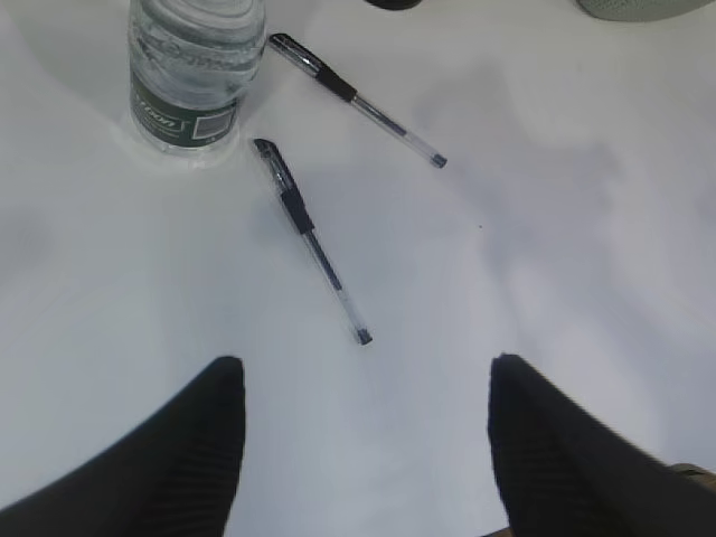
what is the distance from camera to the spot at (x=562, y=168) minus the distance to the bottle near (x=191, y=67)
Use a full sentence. Relative to the bottle near (x=191, y=67), the spot at (x=562, y=168) is further back by 212 mm.
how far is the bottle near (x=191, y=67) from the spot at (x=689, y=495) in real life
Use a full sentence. The estimated distance from the bottle near (x=191, y=67) to the spot at (x=689, y=495) is 231 mm.
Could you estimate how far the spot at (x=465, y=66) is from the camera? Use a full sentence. Looking through the camera, the spot at (x=465, y=66) is about 435 mm away.
